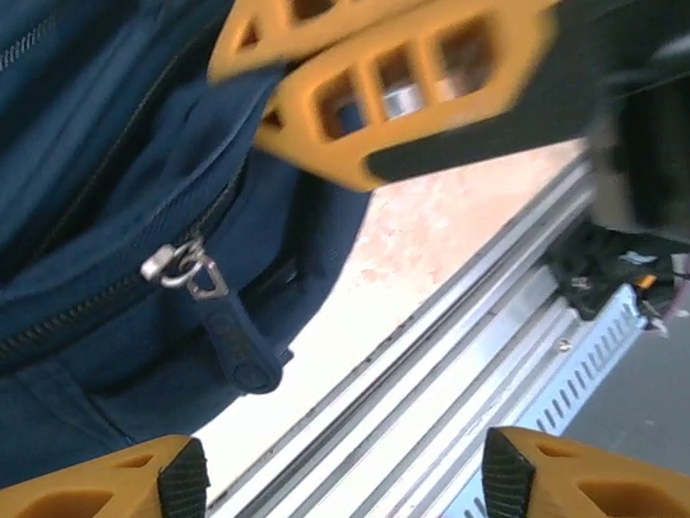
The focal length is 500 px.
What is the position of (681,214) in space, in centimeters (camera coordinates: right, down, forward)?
(6.3, -0.8, 9.3)

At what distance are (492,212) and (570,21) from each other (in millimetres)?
307

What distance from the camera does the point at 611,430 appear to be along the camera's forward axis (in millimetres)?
411

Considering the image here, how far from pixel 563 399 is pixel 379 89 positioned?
36.9 centimetres

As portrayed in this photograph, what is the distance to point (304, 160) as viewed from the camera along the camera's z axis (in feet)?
0.312

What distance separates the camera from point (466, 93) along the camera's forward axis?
0.264ft

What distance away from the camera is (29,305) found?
0.090 metres

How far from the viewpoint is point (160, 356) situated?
0.382 ft

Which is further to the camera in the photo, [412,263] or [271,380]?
[412,263]

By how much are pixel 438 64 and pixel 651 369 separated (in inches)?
18.24

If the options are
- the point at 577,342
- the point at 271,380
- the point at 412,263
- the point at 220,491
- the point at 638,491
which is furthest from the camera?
the point at 577,342

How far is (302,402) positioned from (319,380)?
0.62 inches

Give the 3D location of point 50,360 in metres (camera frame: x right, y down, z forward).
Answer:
(-0.061, 0.021, 0.100)

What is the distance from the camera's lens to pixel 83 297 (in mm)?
93

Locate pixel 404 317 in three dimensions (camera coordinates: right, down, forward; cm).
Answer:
(3.9, 3.8, 32.2)

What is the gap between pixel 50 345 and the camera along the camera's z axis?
0.097 meters

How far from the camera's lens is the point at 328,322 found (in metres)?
0.296

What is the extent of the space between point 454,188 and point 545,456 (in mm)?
289

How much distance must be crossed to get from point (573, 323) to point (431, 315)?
0.142 metres

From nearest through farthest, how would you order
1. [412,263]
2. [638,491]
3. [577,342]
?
[638,491] < [412,263] < [577,342]

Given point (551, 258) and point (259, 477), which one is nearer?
point (259, 477)

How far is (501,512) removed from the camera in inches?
3.30

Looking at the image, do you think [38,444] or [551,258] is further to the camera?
[551,258]
